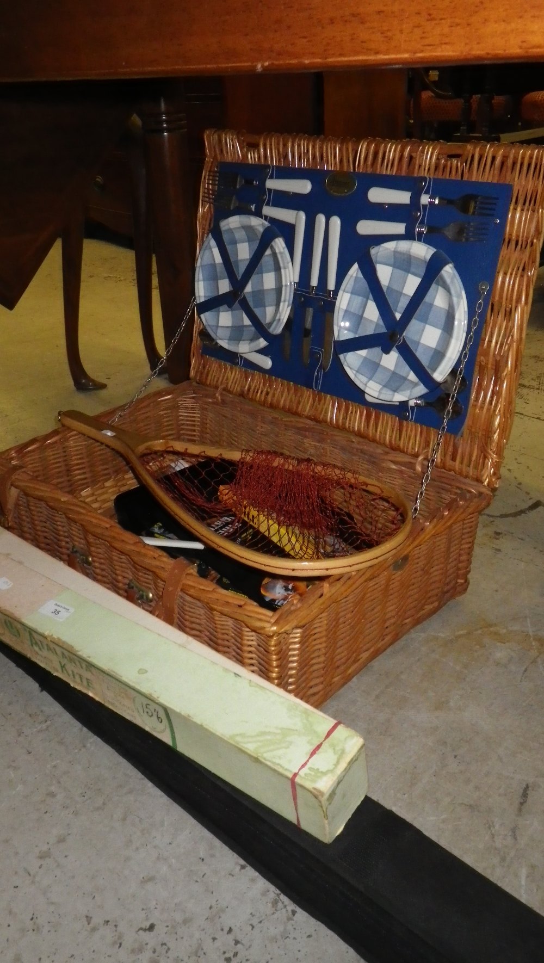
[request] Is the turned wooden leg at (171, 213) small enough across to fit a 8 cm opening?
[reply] Yes.
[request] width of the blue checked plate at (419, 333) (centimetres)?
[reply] 17.4 cm.
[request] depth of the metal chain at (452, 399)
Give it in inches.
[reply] 45.5 in.
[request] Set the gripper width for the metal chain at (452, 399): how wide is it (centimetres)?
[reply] 0.6 cm.
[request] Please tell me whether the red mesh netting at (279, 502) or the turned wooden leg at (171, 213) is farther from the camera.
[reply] The turned wooden leg.
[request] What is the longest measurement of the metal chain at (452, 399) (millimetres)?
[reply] 248 mm.
